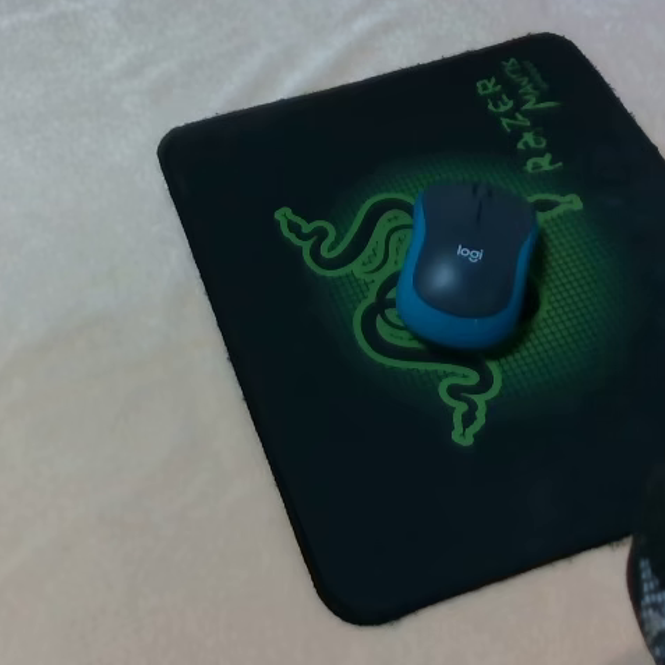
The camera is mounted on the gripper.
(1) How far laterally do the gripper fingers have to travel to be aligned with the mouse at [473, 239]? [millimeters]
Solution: 98 mm to the right
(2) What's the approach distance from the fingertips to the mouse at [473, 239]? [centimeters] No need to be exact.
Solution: 26 cm
